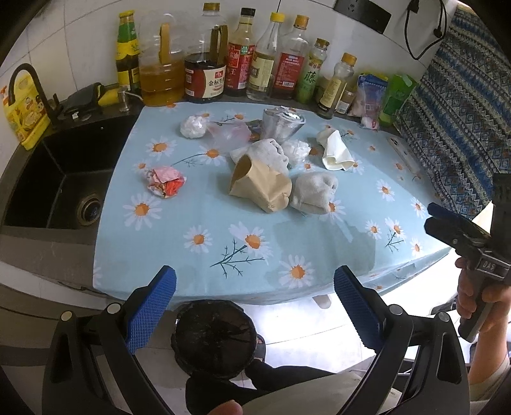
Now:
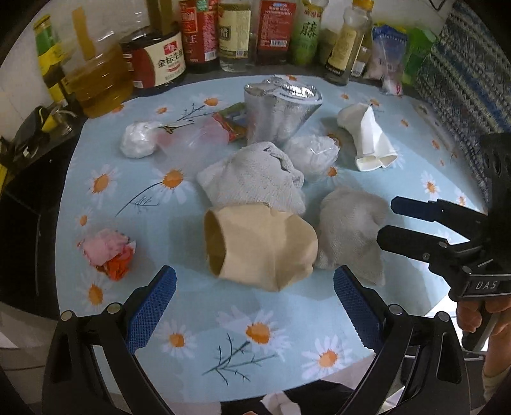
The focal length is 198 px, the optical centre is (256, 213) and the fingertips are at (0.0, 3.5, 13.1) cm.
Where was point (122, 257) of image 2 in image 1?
[179, 180]
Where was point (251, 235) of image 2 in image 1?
[259, 172]
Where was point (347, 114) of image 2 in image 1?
[322, 134]
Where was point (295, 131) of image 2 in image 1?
[288, 138]
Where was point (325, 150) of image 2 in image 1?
[301, 147]
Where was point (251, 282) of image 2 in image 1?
[254, 200]
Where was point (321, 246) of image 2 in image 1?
[294, 192]
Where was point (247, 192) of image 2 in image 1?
[258, 159]
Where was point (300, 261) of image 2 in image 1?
[282, 191]
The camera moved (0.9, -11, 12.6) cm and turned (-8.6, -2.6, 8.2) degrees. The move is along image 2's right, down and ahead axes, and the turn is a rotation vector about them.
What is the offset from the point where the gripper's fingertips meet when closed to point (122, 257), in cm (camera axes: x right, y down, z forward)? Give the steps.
Match in image 1: (179, 180)
Lens distortion: too large to triangulate
Estimated depth ≈ 14.0 cm
Right of the camera ≈ -11.6 cm
Down from the camera ≈ 3.8 cm
From the fingertips = (right, down, depth) - fingertips = (-11.6, 3.8, 14.0) - (0.0, 3.5, 13.1) = (-11.6, 0.3, 0.9) cm
Between the fingers? no
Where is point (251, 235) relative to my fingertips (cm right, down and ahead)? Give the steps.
Match in image 1: (259, 172)
Lens distortion: small
Corrected for the turn = (259, 172) rotated by (8.6, 2.6, -8.2) degrees = (260, 139)
Disparity in y = 139 - 235 = -96 px
Pixels from centre = 139 - 213 = -74 px
Depth = (focal length * move down - pixels from centre * move ahead) / disparity = (198 * (-11) - (-74) * 12.6) / (-96) = (-2178 - (-932.4)) / (-96) = -1245.6 / (-96) = 13.0 cm
Right of the camera = (x - centre x) * depth / focal length = (251 - 256) * 13.0 / 198 = -0.3 cm
Down from the camera = (y - centre y) * depth / focal length = (235 - 213) * 13.0 / 198 = 1.4 cm
From the fingertips = (right, down, depth) - fingertips = (-0.3, 1.4, 13.0) - (0.0, 3.5, 13.1) = (-0.3, -2.1, -0.1) cm
Between the fingers? no
